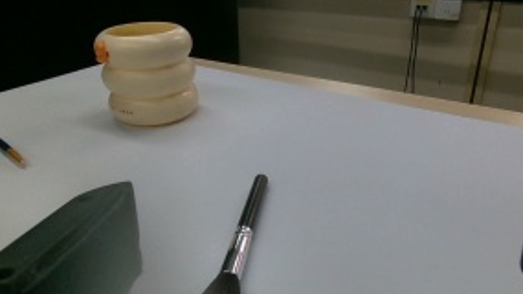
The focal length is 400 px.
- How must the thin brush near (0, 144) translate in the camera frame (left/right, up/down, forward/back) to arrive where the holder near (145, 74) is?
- 144 millimeters to the right, 73 millimeters up and 11 millimeters forward.
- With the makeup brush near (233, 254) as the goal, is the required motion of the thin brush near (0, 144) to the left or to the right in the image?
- Right.
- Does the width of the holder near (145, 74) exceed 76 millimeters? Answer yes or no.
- Yes.
